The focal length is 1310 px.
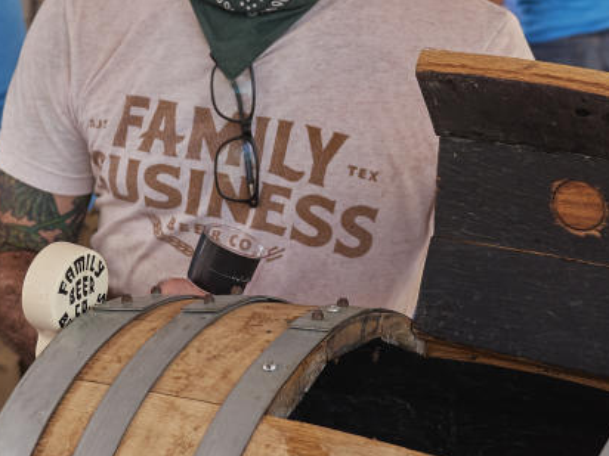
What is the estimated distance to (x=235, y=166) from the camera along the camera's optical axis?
1.60 meters

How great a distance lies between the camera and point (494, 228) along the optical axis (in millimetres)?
1211

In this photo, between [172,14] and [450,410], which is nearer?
[450,410]

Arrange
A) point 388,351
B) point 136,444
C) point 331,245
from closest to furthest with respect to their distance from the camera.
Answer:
point 136,444 < point 388,351 < point 331,245

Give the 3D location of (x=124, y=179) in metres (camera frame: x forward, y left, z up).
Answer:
(1.65, 0.23, 0.06)

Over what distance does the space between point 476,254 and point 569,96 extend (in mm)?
214

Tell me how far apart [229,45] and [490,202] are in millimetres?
513

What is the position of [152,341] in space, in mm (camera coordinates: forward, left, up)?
(1188, 136, -101)

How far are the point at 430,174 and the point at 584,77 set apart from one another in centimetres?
54

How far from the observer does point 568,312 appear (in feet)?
3.92

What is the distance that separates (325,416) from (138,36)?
0.70 meters

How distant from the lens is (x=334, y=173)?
1578 mm

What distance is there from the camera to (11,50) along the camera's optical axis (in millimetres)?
2763

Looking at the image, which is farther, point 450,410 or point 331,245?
point 331,245

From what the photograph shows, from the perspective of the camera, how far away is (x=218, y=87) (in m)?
1.60

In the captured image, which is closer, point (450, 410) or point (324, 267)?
point (450, 410)

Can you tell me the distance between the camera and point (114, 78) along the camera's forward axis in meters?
1.67

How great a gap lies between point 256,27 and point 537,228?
0.55 meters

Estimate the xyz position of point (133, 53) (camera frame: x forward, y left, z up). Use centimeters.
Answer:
(167, 22, 22)

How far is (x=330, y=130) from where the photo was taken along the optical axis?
158 cm

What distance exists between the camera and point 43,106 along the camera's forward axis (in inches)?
68.9

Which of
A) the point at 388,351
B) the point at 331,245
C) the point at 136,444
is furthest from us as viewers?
the point at 331,245

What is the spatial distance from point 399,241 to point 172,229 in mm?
282
